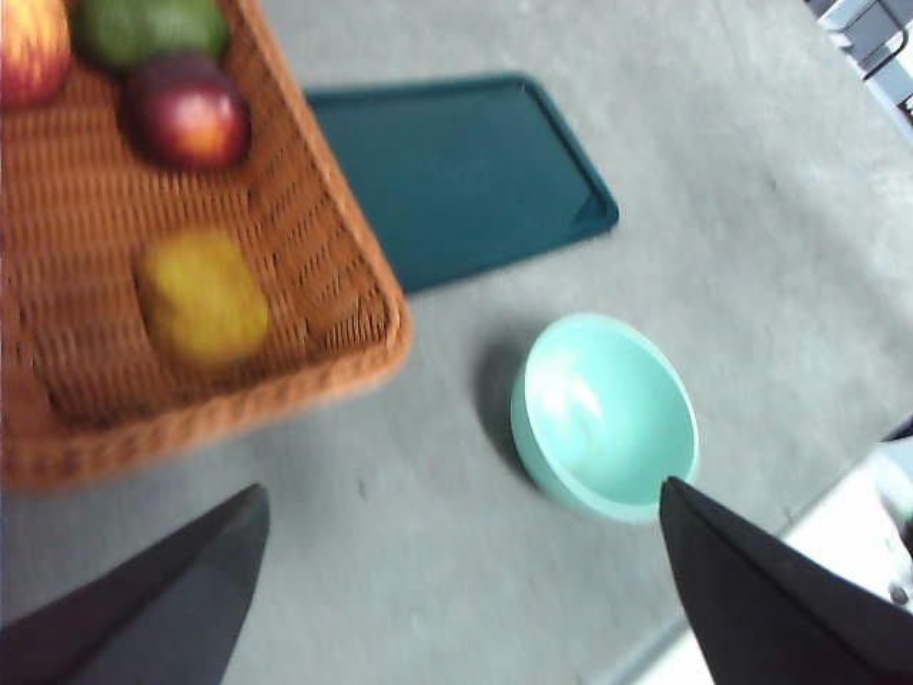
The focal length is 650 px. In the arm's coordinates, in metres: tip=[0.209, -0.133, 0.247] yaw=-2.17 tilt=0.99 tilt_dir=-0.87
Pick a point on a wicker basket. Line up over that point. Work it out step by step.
Wicker basket: at (364, 257)
Spot straight below the gripper: (287, 658)
Gap right in the picture ≈ 0.001 m
Gap up in the picture ≈ 0.183 m
Picture right, in the arm's axes = (cos(yaw), sin(yaw)) = (cos(-2.17), sin(-2.17)) = (-0.564, -0.826)
Picture up, in the arm's axes = (-sin(yaw), cos(yaw)) = (0.826, -0.564)
Move = gap right * picture right + gap up * picture up = 0.001 * (-0.564, -0.826) + 0.183 * (0.826, -0.564) = (0.151, -0.104) m
New position = tip + move = (0.209, -0.133) + (0.151, -0.104) = (0.360, -0.237) m
Length of the move = sqrt(0.151^2 + (-0.104)^2) = 0.183 m
Lined up already (within 0.02 m)? 0.183 >= 0.02, so no
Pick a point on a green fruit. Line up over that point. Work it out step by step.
Green fruit: at (151, 24)
Spot straight below the gripper: (287, 658)
Gap right in the picture ≈ -0.129 m
Gap up in the picture ≈ 0.297 m
Picture right, in the arm's axes = (cos(yaw), sin(yaw)) = (cos(-2.17), sin(-2.17)) = (-0.564, -0.826)
Picture up, in the arm's axes = (-sin(yaw), cos(yaw)) = (0.826, -0.564)
Move = gap right * picture right + gap up * picture up = -0.129 * (-0.564, -0.826) + 0.297 * (0.826, -0.564) = (0.318, -0.061) m
New position = tip + move = (0.209, -0.133) + (0.318, -0.061) = (0.527, -0.194) m
Length of the move = sqrt(0.318^2 + (-0.061)^2) = 0.324 m
Lined up already (within 0.02 m)? 0.324 >= 0.02, so no
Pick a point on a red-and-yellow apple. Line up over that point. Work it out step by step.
Red-and-yellow apple: at (29, 49)
Spot straight below the gripper: (287, 658)
Gap right in the picture ≈ -0.174 m
Gap up in the picture ≈ 0.252 m
Picture right, in the arm's axes = (cos(yaw), sin(yaw)) = (cos(-2.17), sin(-2.17)) = (-0.564, -0.826)
Picture up, in the arm's axes = (-sin(yaw), cos(yaw)) = (0.826, -0.564)
Move = gap right * picture right + gap up * picture up = -0.174 * (-0.564, -0.826) + 0.252 * (0.826, -0.564) = (0.306, 0.002) m
New position = tip + move = (0.209, -0.133) + (0.306, 0.002) = (0.515, -0.131) m
Length of the move = sqrt(0.306^2 + 0.002^2) = 0.306 m
Lined up already (within 0.02 m)? 0.306 >= 0.02, so no
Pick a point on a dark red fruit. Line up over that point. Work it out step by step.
Dark red fruit: at (187, 116)
Spot straight below the gripper: (287, 658)
Gap right in the picture ≈ -0.098 m
Gap up in the picture ≈ 0.241 m
Picture right, in the arm's axes = (cos(yaw), sin(yaw)) = (cos(-2.17), sin(-2.17)) = (-0.564, -0.826)
Picture up, in the arm's axes = (-sin(yaw), cos(yaw)) = (0.826, -0.564)
Move = gap right * picture right + gap up * picture up = -0.098 * (-0.564, -0.826) + 0.241 * (0.826, -0.564) = (0.254, -0.055) m
New position = tip + move = (0.209, -0.133) + (0.254, -0.055) = (0.463, -0.188) m
Length of the move = sqrt(0.254^2 + (-0.055)^2) = 0.260 m
Lined up already (within 0.02 m)? 0.260 >= 0.02, so no
